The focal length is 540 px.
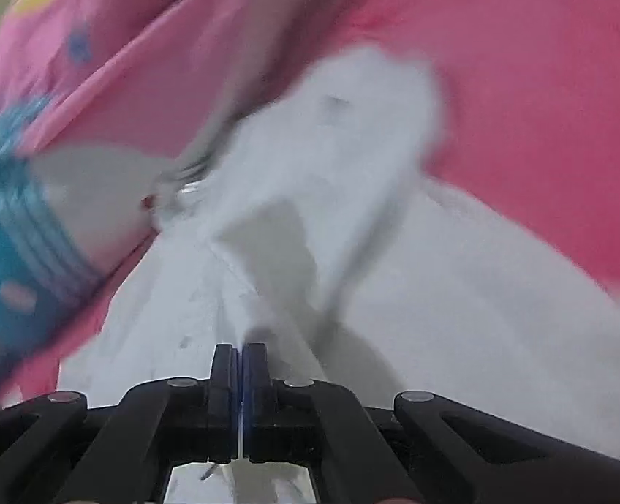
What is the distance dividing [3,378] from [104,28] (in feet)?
2.126

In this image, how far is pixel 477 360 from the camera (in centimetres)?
19.3

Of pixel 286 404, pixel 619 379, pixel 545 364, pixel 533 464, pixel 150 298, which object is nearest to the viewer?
pixel 533 464

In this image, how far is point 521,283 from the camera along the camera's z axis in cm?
19.5

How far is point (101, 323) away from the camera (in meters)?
0.639

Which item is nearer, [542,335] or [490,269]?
[542,335]

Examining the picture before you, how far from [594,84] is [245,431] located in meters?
0.231

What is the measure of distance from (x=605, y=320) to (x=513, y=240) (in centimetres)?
5.6

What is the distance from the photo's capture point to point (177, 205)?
1.992 ft

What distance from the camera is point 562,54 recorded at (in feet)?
0.852

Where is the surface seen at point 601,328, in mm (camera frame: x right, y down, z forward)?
(97, 26, 161)

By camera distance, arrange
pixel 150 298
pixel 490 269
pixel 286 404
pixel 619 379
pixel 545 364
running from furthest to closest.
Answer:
pixel 150 298 → pixel 490 269 → pixel 545 364 → pixel 619 379 → pixel 286 404

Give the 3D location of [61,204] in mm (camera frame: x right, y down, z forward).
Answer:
(-288, -54, 592)

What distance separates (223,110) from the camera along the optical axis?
0.570 m

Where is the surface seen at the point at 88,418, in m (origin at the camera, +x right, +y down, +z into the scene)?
(-0.036, 0.028, 0.082)

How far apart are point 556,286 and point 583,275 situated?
1.1 centimetres

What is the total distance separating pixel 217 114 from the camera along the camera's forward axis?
57.0cm

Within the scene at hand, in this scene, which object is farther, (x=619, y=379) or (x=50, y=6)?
(x=50, y=6)

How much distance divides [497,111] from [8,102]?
29.39 inches

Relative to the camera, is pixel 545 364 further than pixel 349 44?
No

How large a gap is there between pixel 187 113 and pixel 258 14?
130 millimetres

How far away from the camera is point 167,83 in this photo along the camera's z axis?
1.764 feet

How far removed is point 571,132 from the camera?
0.229 m
